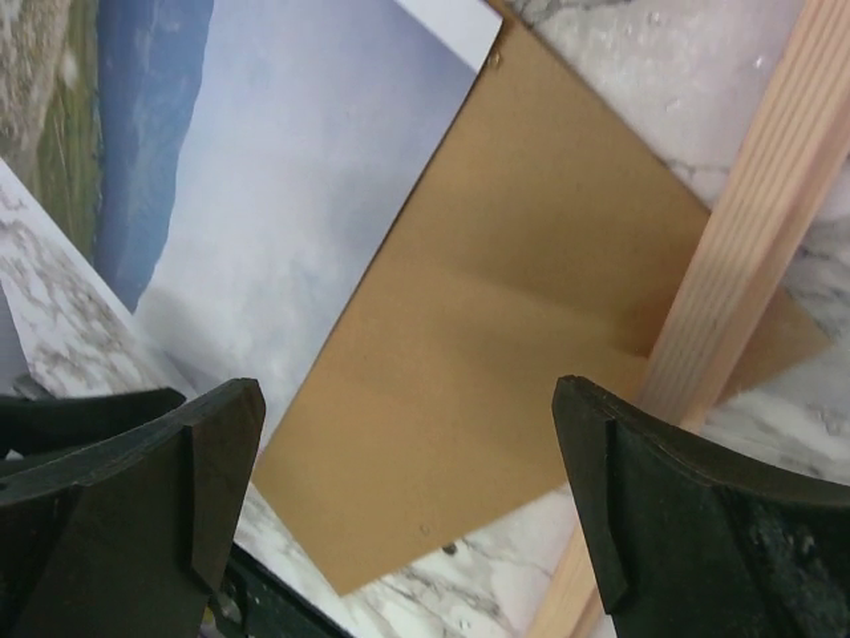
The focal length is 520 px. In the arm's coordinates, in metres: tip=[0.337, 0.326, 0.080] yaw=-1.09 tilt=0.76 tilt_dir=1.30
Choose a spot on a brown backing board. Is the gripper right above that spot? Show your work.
Brown backing board: at (529, 266)
Where the gripper would land: (497, 328)
Offset right in the image ~ 0.011 m
Offset up in the image ~ 0.025 m
Image right, in the arm's axes = (cos(yaw), sin(yaw)) = (cos(-1.09), sin(-1.09)) = (0.462, -0.887)
Image up, in the arm's axes = (-sin(yaw), cos(yaw)) = (0.887, 0.462)
Move = offset right * image right + offset up * image up = 0.011 * (0.462, -0.887) + 0.025 * (0.887, 0.462) = (0.027, 0.002) m
Target = tip + move = (0.337, 0.326) + (0.027, 0.002) = (0.364, 0.328) m
Distance to move = sqrt(0.027**2 + 0.002**2) = 0.027 m
Lined up (within 0.02 m)? 0.027 >= 0.02, so no
